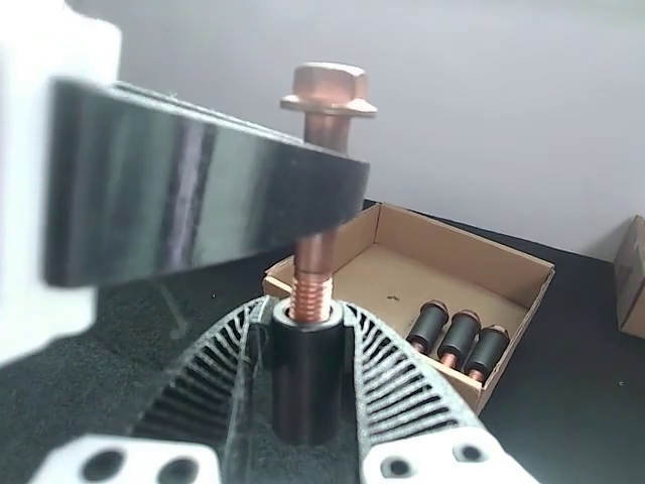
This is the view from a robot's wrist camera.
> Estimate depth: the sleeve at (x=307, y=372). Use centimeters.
approx. 11.8 centimetres
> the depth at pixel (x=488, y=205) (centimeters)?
approx. 45.5 centimetres
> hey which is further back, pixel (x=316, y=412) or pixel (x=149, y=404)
pixel (x=316, y=412)
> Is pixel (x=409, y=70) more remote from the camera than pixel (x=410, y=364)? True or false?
true
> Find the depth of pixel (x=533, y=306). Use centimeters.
approx. 32.6 centimetres
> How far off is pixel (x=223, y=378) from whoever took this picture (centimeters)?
approx. 9.8 centimetres
